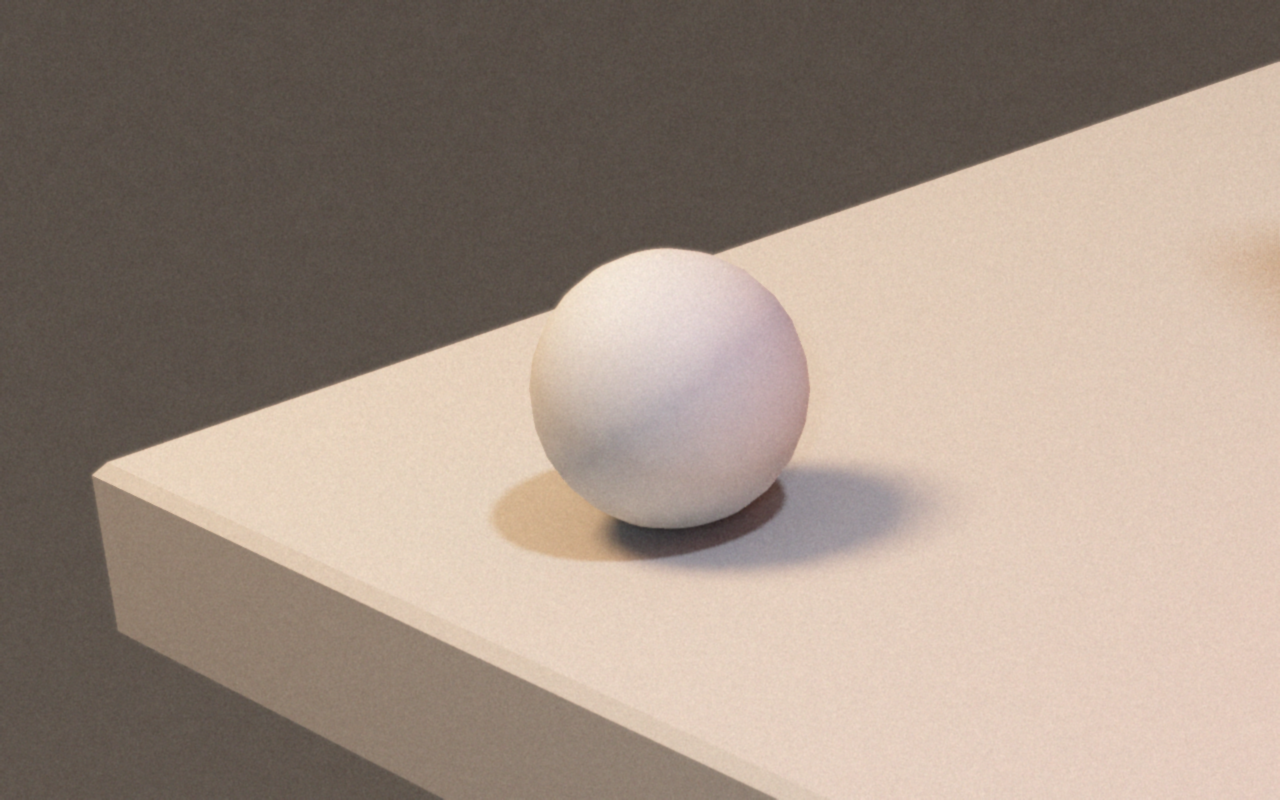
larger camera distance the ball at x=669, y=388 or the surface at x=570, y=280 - The surface at x=570, y=280
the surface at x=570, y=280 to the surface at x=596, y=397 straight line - 2.633 metres
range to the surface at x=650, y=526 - 0.784 metres
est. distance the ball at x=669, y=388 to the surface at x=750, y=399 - 0.012 metres
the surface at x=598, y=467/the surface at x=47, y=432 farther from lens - The surface at x=47, y=432
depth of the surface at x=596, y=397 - 0.770 metres
